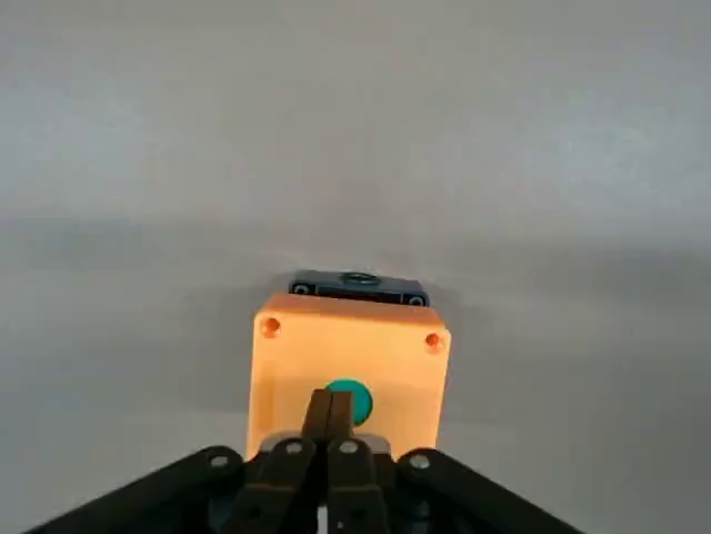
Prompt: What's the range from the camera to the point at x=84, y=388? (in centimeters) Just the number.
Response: 25.4

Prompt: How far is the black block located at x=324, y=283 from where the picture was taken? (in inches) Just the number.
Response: 8.4

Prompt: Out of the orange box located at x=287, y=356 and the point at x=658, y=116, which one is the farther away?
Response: point at x=658, y=116

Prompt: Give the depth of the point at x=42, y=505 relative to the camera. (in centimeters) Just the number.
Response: 26.6

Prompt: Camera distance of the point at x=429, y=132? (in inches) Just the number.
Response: 9.1

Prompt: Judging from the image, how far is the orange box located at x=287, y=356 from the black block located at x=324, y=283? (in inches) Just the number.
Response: 2.1

